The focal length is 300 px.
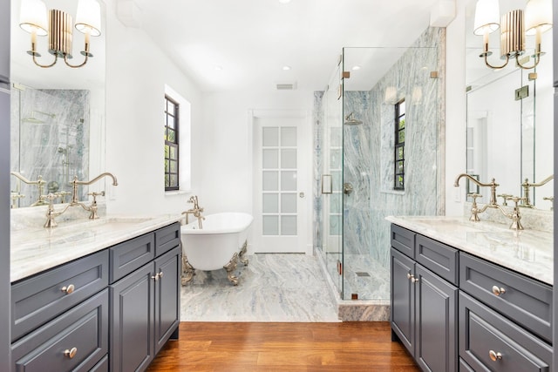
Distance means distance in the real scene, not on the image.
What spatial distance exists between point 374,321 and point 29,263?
230 centimetres

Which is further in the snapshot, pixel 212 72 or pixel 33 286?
pixel 212 72

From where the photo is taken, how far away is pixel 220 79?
13.0 feet

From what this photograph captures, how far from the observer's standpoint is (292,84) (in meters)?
4.04

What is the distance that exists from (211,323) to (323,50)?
2.80 metres

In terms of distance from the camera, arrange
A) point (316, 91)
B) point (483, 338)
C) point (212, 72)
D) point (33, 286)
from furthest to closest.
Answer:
point (316, 91)
point (212, 72)
point (483, 338)
point (33, 286)

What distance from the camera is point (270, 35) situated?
2.78 meters

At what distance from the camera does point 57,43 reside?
165 centimetres

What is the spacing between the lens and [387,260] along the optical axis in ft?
9.42

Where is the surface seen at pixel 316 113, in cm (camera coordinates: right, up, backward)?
(57, 108, -444)

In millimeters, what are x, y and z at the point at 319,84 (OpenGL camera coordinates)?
(570, 1422, -4160)

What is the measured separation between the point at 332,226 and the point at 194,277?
1674 mm

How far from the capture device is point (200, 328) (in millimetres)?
2295

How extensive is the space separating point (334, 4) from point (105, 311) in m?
2.48

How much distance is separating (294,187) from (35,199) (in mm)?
3445

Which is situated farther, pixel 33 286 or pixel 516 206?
pixel 516 206

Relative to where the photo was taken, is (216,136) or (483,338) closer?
(483,338)

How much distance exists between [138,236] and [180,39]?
2143mm

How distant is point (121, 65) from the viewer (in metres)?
2.36

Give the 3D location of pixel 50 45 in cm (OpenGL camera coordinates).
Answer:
(-126, 77, -163)

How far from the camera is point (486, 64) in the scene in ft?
5.86

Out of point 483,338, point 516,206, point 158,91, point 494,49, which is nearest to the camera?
point 483,338

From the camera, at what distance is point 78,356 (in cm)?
111
